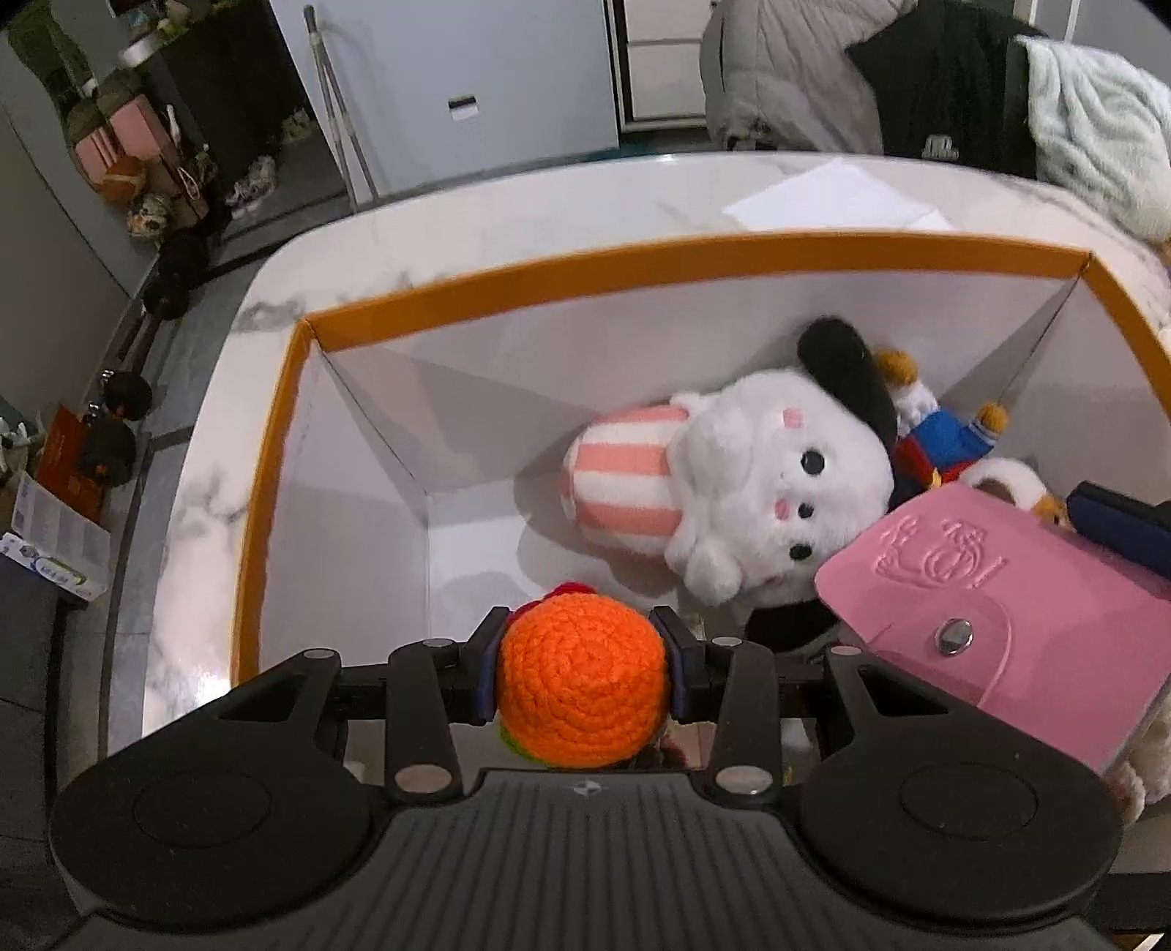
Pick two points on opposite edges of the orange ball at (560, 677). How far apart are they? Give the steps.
True size ≈ 3.5 cm
Edge pixels: (496, 677), (667, 677)
Apparent size = 667 - 496 = 171 px
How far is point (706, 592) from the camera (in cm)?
16.9
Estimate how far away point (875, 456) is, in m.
0.153
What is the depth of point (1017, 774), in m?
0.049
